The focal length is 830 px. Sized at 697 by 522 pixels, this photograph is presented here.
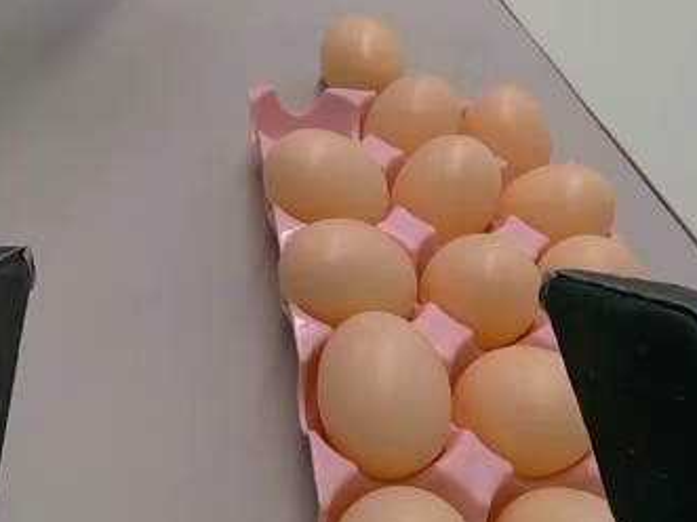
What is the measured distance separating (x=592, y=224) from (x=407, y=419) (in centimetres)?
13.1

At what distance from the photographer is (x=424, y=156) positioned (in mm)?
323

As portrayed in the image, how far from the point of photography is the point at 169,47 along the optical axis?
1.319ft

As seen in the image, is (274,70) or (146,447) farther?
(274,70)

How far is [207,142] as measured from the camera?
1.182ft

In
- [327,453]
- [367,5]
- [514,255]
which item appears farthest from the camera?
[367,5]

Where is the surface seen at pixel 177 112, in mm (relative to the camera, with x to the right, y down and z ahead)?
(-77, -67, 369)

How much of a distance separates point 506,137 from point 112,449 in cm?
20.6

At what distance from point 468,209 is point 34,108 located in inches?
7.38

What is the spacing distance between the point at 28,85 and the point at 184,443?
189 mm

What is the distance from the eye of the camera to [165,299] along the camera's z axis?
296 mm

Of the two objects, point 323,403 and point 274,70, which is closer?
point 323,403

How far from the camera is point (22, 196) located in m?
0.308

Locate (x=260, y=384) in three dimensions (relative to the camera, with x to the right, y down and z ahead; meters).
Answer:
(-0.030, 0.041, 0.283)

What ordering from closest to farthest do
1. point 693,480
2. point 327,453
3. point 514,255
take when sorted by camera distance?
point 693,480 → point 327,453 → point 514,255

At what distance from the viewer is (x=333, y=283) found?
26.2cm

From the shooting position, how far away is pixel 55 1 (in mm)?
406

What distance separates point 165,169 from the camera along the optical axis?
34.1 cm

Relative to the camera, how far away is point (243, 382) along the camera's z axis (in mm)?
282

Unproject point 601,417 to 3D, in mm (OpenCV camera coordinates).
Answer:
(27, 17, 95)

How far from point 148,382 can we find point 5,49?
0.640 feet

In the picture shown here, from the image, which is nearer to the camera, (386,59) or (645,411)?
(645,411)

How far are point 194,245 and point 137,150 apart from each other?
57mm
